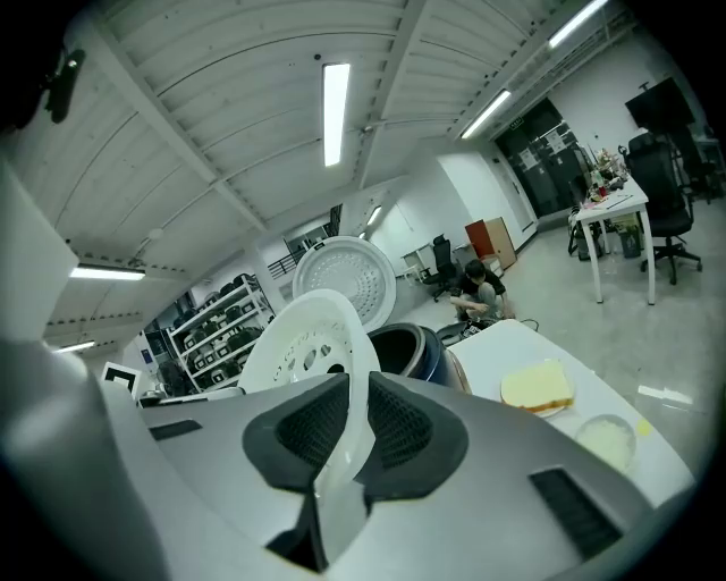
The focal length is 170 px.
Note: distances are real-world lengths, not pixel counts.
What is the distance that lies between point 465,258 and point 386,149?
2.35 m

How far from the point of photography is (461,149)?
256.3 cm

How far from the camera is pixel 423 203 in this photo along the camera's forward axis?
11.064ft

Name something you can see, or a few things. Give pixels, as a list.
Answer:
- tray (300, 336)

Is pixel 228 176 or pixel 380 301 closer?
pixel 380 301

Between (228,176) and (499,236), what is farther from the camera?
(499,236)

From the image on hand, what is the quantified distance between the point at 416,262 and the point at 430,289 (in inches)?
42.62

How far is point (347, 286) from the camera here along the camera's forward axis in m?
0.43

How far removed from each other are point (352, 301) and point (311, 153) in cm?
244.3

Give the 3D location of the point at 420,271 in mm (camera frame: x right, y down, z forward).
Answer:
(1281, -330, 3582)

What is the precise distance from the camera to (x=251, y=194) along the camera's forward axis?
2.03 m

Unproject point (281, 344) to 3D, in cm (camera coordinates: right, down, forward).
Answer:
(-9.9, 7.2, 19.8)

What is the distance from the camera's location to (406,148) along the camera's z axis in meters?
2.64

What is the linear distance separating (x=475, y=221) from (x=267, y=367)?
11.012 ft

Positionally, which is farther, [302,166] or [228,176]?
[302,166]

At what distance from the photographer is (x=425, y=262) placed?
3934 mm

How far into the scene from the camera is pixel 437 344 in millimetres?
239

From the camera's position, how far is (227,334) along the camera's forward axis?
2.66 meters
